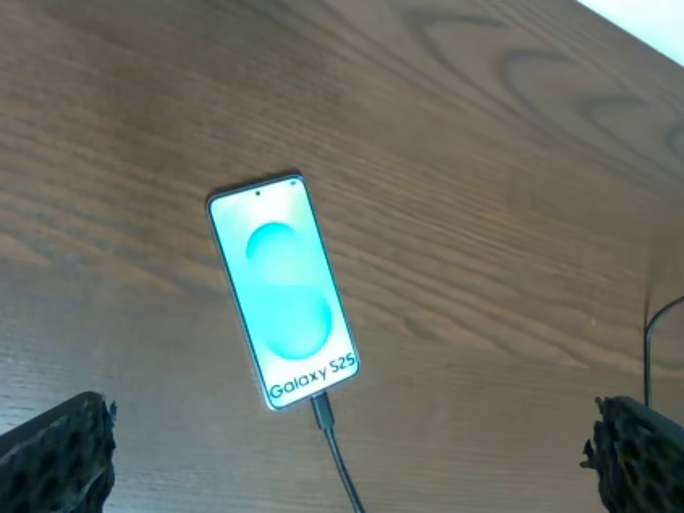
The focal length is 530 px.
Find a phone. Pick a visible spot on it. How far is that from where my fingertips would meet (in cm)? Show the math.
Where the fingertips would meet: pixel (346, 426), depth ≈ 9.5 cm
Phone: pixel (262, 216), depth ≈ 34.9 cm
Forward = object depth - fingertip depth = 34.9 - 9.5 = 25.4 cm
Right of the fingertips ≈ -5.8 cm
Down from the fingertips ≈ -5.0 cm
Distance = sqrt(forward^2 + right^2 + down^2) = sqrt(25.4^2 + (-5.8)^2 + (-5.0)^2) = 26.5 cm
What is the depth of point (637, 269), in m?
0.530
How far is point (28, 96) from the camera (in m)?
0.300
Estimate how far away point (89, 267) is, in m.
0.308
